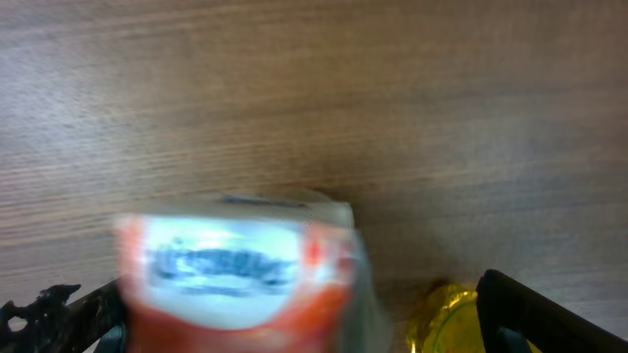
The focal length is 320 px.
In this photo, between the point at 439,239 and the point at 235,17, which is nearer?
the point at 235,17

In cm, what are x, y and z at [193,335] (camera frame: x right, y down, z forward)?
(-3.0, 3.9, 7.7)

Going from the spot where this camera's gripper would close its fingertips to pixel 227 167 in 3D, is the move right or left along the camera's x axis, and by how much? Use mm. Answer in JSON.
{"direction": "left", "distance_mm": 49}

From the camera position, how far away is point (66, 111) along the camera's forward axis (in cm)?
16.9

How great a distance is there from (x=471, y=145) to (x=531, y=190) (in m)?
0.05

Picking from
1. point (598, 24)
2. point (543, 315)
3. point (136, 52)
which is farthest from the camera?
point (598, 24)

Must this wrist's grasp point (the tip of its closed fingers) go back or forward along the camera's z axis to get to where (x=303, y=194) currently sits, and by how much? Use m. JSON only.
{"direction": "forward", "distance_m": 0.090}

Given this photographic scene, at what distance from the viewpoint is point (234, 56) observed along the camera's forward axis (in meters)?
0.17

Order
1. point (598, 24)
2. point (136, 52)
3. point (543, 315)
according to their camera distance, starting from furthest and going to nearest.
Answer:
point (598, 24) > point (136, 52) > point (543, 315)

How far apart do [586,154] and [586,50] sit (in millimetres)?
63

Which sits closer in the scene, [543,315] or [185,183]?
[543,315]

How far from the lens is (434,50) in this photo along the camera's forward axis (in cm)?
18.3

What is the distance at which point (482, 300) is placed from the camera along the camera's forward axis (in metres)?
0.09

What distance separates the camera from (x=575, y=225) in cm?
20.3

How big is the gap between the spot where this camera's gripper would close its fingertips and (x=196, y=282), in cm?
3.5

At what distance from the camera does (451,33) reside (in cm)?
18.3

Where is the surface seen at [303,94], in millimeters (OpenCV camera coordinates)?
(-7, -46, 179)

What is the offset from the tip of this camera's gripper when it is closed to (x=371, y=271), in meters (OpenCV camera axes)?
(0.035, 0.023, 0.099)

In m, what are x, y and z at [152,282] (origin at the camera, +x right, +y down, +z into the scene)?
(-0.040, 0.026, 0.077)

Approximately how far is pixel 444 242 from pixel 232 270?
15.9cm

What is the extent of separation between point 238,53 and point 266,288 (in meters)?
0.14

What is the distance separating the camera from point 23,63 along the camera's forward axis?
0.540ft

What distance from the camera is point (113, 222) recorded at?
0.581ft

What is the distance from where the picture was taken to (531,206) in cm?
19.9

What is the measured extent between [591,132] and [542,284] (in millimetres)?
102

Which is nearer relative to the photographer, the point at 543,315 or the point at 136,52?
the point at 543,315
